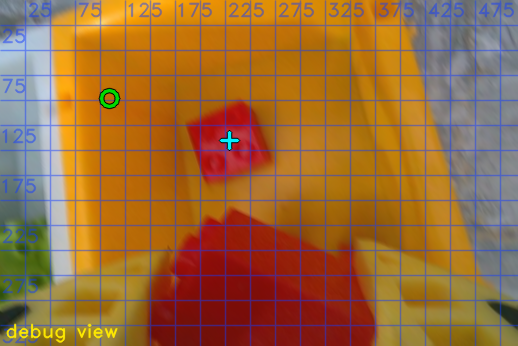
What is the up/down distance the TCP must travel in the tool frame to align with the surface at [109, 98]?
Up by 2.5 cm.
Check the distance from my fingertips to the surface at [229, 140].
8.1 cm.
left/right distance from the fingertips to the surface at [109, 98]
Left by 5.8 cm.
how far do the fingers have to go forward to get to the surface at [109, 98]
6.3 cm.
